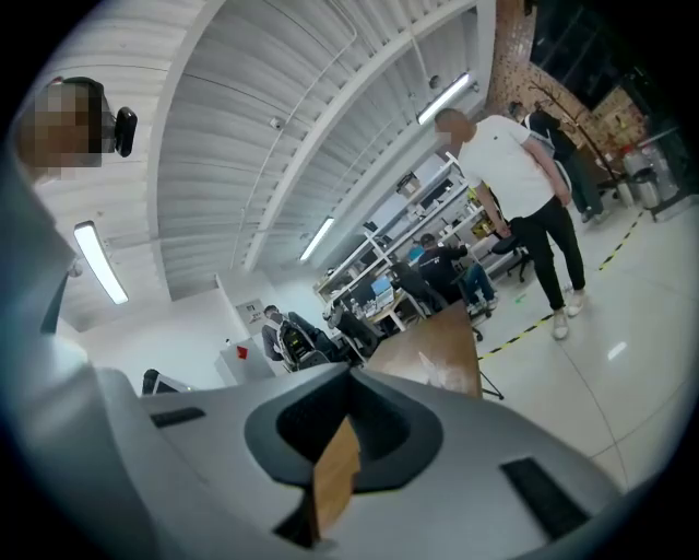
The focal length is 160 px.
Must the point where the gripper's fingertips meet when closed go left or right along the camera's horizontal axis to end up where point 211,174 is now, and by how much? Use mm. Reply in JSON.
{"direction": "left", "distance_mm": 1432}

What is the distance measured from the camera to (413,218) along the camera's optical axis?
277.7cm

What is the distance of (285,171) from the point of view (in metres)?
1.834

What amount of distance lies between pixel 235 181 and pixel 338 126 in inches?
57.00

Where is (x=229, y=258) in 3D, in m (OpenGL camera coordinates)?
(-2.104, 0.337, -2.540)

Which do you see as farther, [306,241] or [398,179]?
[306,241]

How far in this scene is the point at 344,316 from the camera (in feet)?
6.819

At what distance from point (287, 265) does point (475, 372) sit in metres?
4.166

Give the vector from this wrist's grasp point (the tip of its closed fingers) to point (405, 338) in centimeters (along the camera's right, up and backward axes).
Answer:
(32.5, -28.8, -76.2)

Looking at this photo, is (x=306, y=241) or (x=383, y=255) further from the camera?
(x=306, y=241)

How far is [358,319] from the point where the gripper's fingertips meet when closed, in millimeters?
2031

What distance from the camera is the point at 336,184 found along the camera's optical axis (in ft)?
9.003

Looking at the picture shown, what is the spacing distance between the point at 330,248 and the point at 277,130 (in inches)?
115.92

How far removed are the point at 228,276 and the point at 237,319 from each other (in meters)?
0.854

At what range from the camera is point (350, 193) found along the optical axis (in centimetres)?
313.2

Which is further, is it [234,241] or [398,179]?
[398,179]

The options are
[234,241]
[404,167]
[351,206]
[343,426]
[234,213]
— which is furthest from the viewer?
[351,206]

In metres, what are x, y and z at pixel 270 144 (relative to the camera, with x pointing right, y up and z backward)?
(-0.868, 1.465, -1.429)

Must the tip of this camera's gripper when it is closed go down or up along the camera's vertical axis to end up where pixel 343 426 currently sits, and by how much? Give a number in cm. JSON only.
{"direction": "down", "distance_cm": 47.0}

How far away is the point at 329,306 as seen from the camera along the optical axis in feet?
6.923

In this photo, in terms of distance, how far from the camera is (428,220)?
8.195ft

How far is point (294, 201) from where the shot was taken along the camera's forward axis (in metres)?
2.480

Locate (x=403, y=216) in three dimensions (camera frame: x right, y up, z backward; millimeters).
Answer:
(1014, 1149, -2885)

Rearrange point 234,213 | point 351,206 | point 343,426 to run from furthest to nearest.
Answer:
1. point 351,206
2. point 234,213
3. point 343,426

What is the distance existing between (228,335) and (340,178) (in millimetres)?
3250

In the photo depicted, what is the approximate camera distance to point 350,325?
2.082 m

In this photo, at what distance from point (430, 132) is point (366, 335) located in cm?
382.1
